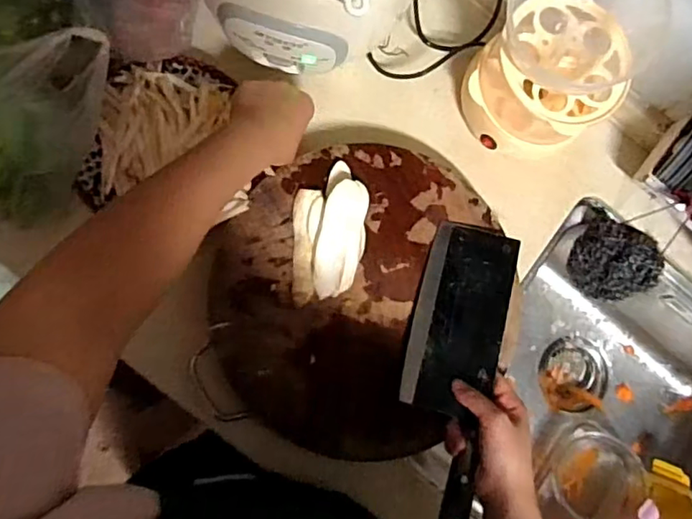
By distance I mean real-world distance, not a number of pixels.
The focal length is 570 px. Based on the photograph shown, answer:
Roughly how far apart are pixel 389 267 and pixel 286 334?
0.13 metres

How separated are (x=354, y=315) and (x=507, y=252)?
172 millimetres

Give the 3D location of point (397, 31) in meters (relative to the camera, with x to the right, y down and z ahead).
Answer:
(0.062, -0.271, 0.662)

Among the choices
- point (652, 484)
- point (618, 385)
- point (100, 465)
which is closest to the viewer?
point (652, 484)

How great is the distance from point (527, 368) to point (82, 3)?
72.9 centimetres

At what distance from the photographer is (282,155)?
1.717ft

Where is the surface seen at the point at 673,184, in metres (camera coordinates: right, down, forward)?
(0.357, -0.082, 0.599)

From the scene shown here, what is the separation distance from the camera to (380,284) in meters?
0.59

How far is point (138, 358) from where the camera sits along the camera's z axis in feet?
1.97

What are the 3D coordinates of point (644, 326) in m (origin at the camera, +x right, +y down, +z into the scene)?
(0.461, 0.102, 0.861)

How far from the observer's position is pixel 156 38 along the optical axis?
0.54m

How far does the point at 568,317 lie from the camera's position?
863 mm

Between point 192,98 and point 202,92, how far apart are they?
0.048 feet

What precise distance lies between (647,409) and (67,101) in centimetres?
86.8

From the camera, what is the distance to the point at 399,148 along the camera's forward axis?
2.038 feet

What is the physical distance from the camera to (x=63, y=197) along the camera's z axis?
0.57m

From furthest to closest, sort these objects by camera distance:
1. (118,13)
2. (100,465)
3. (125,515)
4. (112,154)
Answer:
(100,465)
(112,154)
(118,13)
(125,515)

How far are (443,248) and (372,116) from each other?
193 mm

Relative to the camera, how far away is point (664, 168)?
60.5cm

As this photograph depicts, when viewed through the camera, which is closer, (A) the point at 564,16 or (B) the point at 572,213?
(A) the point at 564,16

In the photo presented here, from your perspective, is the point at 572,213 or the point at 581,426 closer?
the point at 572,213

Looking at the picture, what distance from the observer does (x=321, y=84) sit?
25.88 inches

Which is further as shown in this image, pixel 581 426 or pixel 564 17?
pixel 581 426
